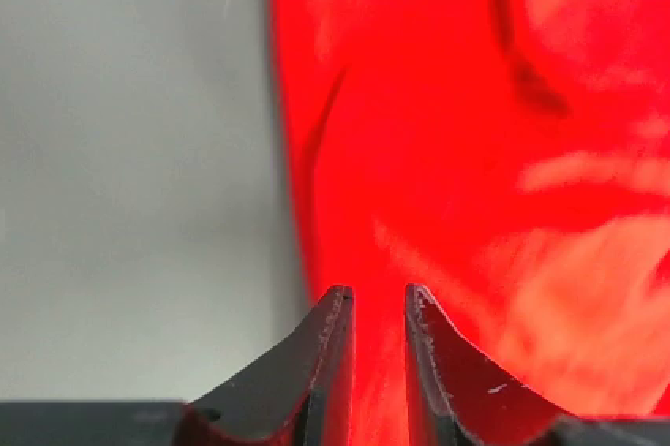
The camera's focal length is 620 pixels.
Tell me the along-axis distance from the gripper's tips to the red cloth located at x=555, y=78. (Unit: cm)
The red cloth located at x=555, y=78: 6.7 centimeters.
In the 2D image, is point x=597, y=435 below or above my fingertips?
In the 2D image, point x=597, y=435 is below the fingertips.
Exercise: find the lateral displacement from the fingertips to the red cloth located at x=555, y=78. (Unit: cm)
It's 5.2 centimeters right.
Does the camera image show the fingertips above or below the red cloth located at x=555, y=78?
The fingertips appear below the red cloth located at x=555, y=78 in the camera image.
